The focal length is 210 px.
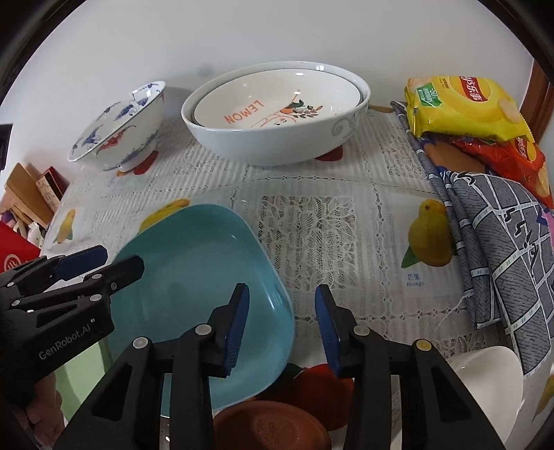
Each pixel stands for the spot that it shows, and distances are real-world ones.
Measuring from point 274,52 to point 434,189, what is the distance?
0.904ft

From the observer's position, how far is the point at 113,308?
0.130m

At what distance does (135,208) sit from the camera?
20.4cm

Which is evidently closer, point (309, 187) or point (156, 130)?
point (309, 187)

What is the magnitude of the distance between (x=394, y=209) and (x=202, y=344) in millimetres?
174

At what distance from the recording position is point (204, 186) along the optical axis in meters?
0.205

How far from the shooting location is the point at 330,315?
0.285 feet

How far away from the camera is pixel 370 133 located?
22.7 cm

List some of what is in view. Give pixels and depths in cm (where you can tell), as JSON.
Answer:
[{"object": "turquoise square plate", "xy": [194, 262], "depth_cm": 15.7}, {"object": "checked cloth", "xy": [501, 242]}, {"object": "brown saucer", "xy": [273, 425]}, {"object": "white bowl", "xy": [488, 380]}, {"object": "blue-and-white crane bowl", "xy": [117, 127]}, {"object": "pale green plate", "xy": [80, 373]}]

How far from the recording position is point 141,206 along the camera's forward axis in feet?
0.667

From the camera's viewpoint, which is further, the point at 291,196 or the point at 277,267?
the point at 291,196

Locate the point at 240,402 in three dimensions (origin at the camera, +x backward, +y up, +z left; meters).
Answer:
(-0.090, -0.092, 0.023)

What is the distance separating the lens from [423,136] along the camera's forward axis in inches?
8.02

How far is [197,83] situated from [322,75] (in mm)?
196

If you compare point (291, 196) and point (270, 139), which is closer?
point (270, 139)

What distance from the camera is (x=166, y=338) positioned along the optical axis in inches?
5.25

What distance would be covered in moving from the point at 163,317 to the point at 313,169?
0.189 m

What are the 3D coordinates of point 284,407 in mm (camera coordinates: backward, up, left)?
(-87, -92, -2)
